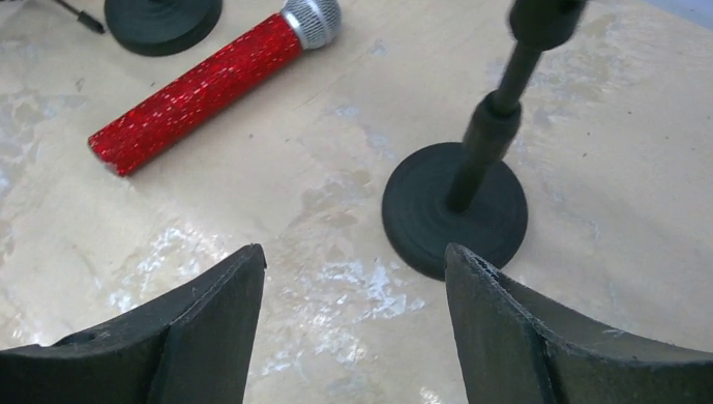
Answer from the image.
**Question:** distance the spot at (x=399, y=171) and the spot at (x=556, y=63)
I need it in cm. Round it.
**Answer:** around 18 cm

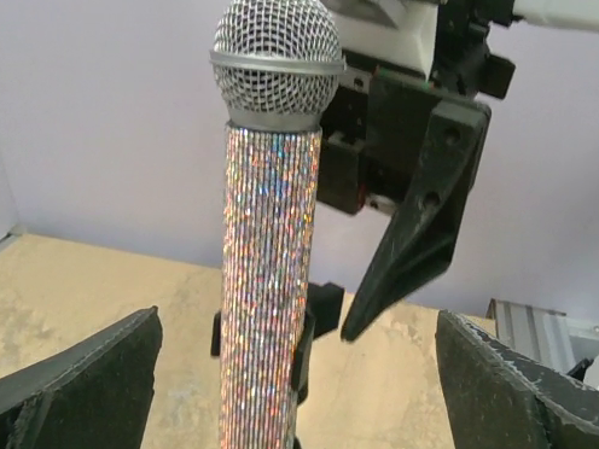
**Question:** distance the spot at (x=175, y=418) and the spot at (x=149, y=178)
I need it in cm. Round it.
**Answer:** around 34 cm

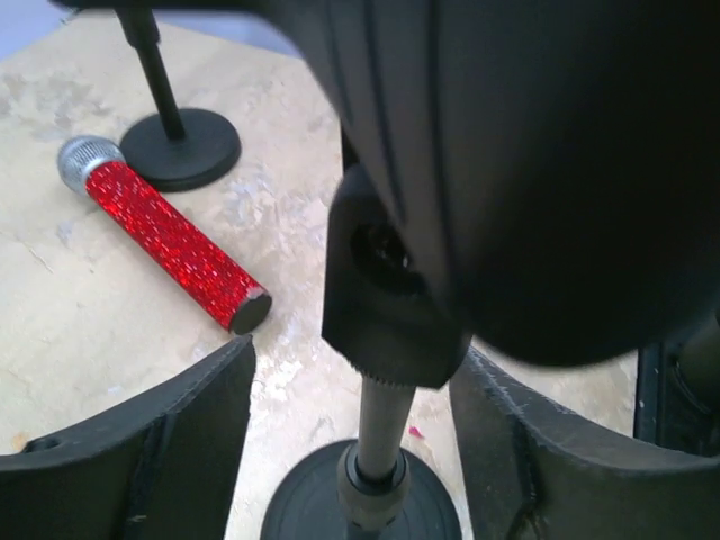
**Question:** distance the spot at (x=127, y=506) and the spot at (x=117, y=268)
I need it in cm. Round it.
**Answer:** around 34 cm

